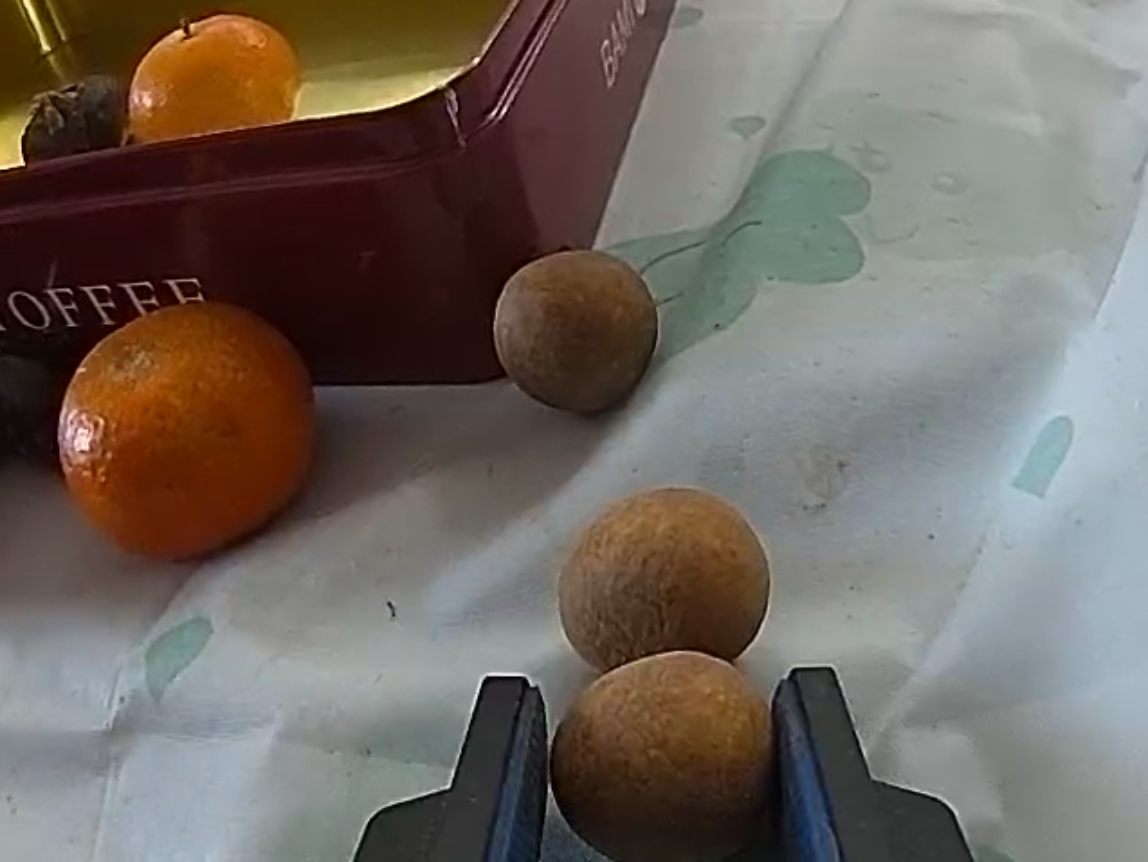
If the arm swaps the places of the small round brown rough-skinned fruit at (660, 767) and the mandarin at (190, 417), which way does the mandarin at (190, 417) travel in the image, left or right?
[A] right
[B] left
Answer: [A] right
After a left-right flip of the image, is the mandarin at (190, 417) to the right or left of the small round brown rough-skinned fruit at (660, 767)?
[A] left
[B] right
Answer: [B] right
If you pan a magnifier downward starting at the photo's top edge, which of the small round brown rough-skinned fruit at (660, 767) or the mandarin at (190, 417) does it pass over first?
[A] the mandarin
[B] the small round brown rough-skinned fruit
Answer: [A] the mandarin
